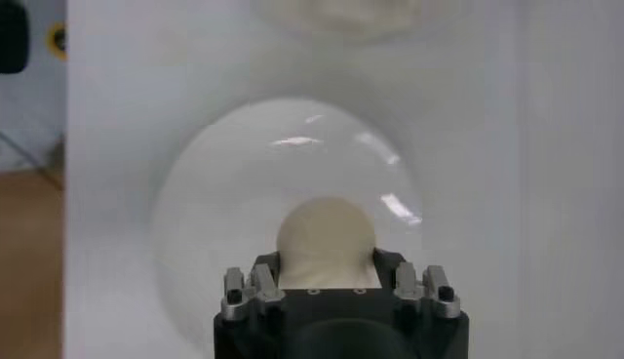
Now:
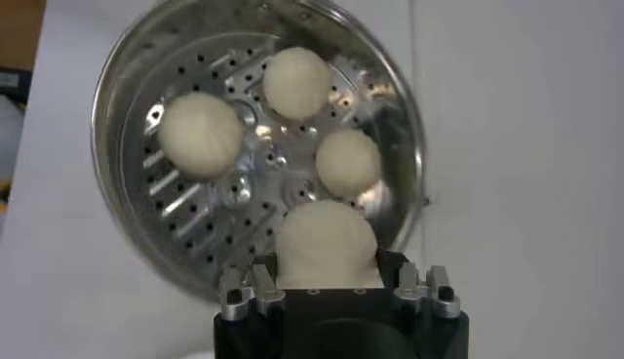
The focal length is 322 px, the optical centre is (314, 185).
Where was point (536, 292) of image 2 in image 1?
out of view
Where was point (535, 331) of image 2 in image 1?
out of view
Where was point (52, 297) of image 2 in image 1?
[128, 35]
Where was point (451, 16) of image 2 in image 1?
out of view
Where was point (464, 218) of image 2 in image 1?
out of view
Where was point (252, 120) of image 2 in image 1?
out of view
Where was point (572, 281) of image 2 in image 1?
out of view
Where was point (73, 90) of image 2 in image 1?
out of view
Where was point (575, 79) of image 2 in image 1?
out of view
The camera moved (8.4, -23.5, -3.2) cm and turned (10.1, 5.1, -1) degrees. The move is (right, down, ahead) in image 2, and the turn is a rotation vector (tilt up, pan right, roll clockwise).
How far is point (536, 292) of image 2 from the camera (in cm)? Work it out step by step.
In image 1: out of view, so can't triangulate
Depth by eye ≈ 56.2 cm
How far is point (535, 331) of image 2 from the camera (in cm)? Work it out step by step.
In image 1: out of view, so can't triangulate
Depth by eye ≈ 55.0 cm
